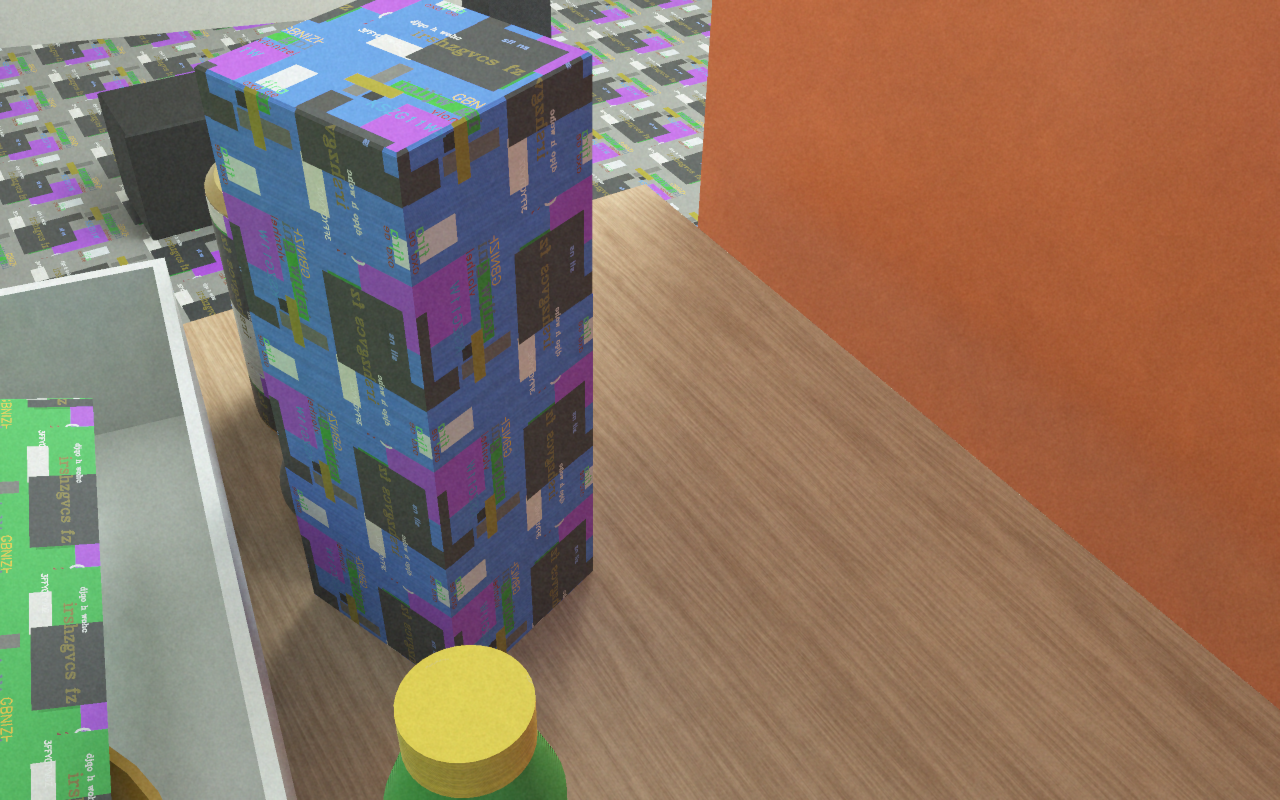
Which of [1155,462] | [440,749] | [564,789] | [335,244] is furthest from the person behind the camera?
[1155,462]

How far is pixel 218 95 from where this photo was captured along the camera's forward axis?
29.9cm

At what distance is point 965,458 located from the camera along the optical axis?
49.1cm

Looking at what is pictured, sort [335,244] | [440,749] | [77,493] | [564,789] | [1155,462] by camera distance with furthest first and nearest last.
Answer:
[1155,462] → [77,493] → [335,244] → [564,789] → [440,749]

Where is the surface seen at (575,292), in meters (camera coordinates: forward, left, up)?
(0.352, 0.019, 0.031)

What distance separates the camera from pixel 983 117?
1.600 feet

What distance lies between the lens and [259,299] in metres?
0.34

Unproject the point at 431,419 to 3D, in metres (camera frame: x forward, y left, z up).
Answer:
(0.319, 0.055, -0.005)

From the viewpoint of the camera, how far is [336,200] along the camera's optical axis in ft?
0.96

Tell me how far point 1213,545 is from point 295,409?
0.34 m

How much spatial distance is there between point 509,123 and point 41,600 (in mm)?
191

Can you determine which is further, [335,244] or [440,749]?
[335,244]

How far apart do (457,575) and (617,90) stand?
2.48m

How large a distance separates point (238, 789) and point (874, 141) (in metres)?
0.38

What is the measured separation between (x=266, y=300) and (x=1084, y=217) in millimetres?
303

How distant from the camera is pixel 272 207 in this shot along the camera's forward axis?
311mm

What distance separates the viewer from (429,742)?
0.819 ft

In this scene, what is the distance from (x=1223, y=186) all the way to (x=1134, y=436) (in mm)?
111

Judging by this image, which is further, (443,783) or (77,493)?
(77,493)

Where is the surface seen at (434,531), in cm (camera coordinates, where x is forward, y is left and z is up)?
(34.8, 5.9, -3.8)

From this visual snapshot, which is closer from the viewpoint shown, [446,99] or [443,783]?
[443,783]

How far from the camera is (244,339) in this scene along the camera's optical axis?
46.4 centimetres

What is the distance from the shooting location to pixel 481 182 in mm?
296
